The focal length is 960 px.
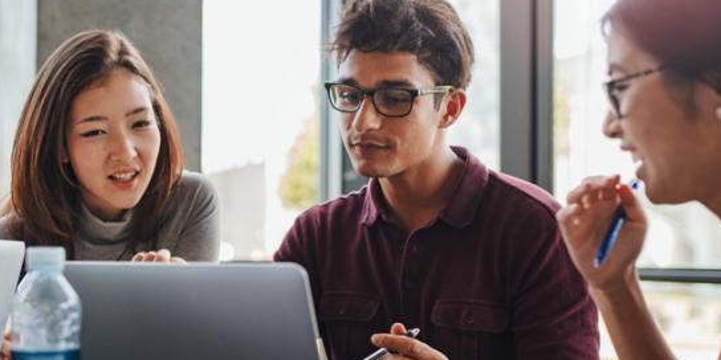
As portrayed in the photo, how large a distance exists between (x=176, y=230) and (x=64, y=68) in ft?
1.44

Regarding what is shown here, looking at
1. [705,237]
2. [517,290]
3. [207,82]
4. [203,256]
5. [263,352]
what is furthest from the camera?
[207,82]

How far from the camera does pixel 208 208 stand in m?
2.25

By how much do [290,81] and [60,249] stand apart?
8.95 ft

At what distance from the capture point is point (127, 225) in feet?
7.21

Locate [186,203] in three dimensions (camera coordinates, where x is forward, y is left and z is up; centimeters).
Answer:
(224, 41, -5)

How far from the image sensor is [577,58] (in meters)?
2.96

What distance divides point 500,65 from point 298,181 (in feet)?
3.72

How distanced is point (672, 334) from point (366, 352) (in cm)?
145

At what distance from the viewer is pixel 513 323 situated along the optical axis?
1787mm

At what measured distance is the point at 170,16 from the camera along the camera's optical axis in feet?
10.9

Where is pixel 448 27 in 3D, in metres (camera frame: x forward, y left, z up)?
(2.07, -0.19, 0.33)

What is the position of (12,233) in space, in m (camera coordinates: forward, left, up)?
(2.08, 0.75, -0.12)

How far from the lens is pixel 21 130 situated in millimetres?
2175

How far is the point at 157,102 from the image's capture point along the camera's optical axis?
2.24m

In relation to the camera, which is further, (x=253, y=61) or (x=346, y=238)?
(x=253, y=61)

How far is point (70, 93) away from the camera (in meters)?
2.11

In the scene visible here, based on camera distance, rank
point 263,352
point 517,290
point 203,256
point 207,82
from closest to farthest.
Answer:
point 263,352, point 517,290, point 203,256, point 207,82

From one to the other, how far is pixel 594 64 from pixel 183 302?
2.04m

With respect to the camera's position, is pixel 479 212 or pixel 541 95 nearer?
pixel 479 212

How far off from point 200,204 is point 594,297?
3.44 ft

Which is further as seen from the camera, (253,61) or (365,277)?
(253,61)

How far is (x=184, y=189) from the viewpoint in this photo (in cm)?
227
